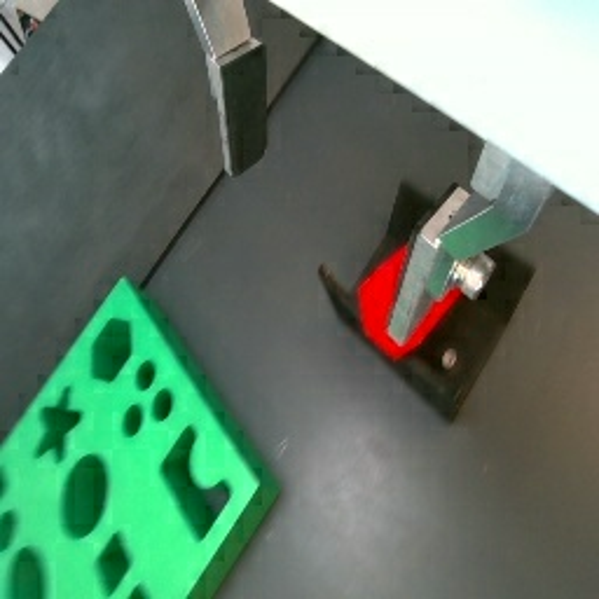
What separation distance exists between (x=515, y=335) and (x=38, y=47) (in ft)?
1.65

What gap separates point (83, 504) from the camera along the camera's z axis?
34.7 centimetres

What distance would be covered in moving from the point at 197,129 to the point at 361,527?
0.36m

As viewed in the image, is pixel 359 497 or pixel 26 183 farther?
pixel 26 183

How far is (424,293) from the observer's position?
113 millimetres

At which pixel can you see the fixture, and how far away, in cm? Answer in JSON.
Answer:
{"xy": [473, 352], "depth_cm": 29.5}

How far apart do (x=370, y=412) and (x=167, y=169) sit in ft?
1.00

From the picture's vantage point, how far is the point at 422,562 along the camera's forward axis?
270mm

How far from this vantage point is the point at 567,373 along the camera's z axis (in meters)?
0.28

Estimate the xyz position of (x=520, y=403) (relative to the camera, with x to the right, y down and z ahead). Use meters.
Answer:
(0.176, 0.059, 0.279)

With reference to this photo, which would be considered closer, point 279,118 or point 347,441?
point 347,441

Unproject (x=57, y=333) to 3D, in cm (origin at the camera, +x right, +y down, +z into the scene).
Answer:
(-26.7, 2.7, 41.2)

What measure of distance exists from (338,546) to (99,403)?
240mm

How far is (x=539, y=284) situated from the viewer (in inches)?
11.84

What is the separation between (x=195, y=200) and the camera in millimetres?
442

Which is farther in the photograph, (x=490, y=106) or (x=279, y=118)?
(x=279, y=118)

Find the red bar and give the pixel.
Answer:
(382, 305)

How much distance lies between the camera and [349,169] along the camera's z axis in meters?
0.40

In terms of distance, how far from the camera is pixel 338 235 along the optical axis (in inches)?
14.83
